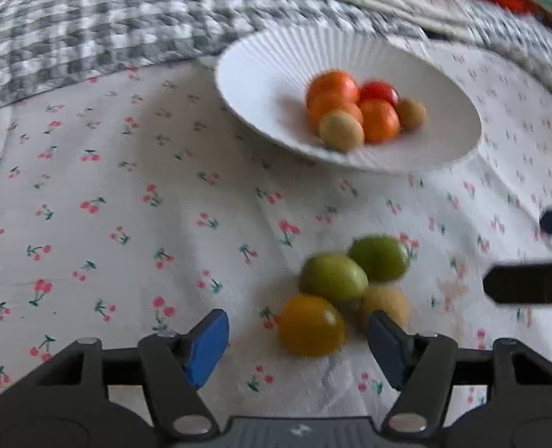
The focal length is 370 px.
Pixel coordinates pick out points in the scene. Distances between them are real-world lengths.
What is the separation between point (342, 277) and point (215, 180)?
0.348ft

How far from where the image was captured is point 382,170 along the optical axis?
0.197 metres

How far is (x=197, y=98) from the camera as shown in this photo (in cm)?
29.0

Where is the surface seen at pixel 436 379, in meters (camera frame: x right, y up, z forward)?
(0.036, -0.035, 0.071)

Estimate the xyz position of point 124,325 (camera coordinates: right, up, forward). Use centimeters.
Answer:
(-7.9, -5.1, 17.2)

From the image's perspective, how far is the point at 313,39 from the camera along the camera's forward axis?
0.320 metres

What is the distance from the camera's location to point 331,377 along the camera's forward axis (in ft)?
0.538

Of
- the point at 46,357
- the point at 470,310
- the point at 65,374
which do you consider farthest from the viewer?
the point at 470,310

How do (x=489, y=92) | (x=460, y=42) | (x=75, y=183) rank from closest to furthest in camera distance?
(x=75, y=183), (x=489, y=92), (x=460, y=42)

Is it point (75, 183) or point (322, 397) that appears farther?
point (75, 183)

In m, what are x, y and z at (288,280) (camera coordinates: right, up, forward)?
(0.006, -0.031, 0.197)

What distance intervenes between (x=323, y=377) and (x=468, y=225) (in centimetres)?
15.2

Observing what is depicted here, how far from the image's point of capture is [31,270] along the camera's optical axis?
18.3cm

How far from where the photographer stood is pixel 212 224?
0.214 m

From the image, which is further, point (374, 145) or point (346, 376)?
point (374, 145)

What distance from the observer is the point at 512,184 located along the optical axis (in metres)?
0.273

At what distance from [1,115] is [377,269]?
349 mm

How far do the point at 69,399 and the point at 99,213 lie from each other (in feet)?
0.558

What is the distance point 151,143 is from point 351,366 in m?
0.202

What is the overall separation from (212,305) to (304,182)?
10.7 cm

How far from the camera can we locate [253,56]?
287 mm

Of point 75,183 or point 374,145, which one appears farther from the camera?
point 374,145

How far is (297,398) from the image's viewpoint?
0.156 m
